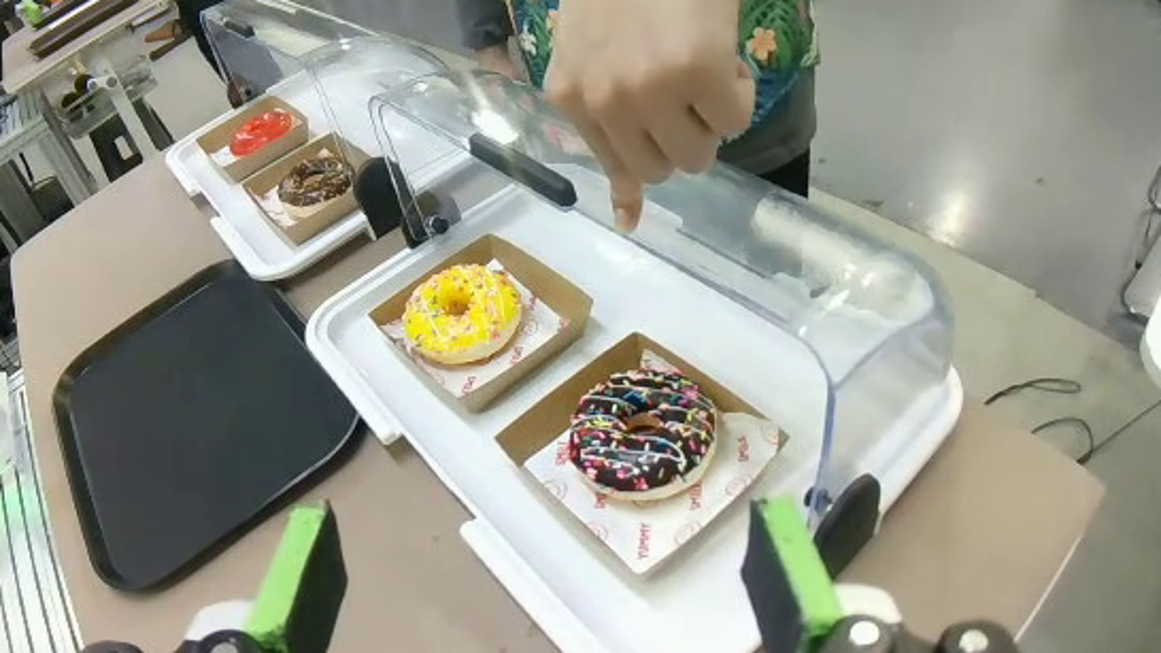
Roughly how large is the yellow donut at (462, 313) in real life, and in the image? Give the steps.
Actual size ≈ 9.3 cm
Edge pixels: (405, 315), (519, 315)
Apparent size = 519 − 405 = 114 px
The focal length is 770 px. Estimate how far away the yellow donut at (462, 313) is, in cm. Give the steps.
Distance = focal length × actual size / apparent size = 770 × 9.3 / 114 = 62.8 cm
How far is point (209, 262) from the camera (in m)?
0.809
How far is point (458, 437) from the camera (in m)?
0.544
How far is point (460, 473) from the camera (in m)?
0.521
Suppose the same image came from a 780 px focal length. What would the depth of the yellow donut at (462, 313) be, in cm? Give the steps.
Distance = focal length × actual size / apparent size = 780 × 9.3 / 114 = 63.6 cm
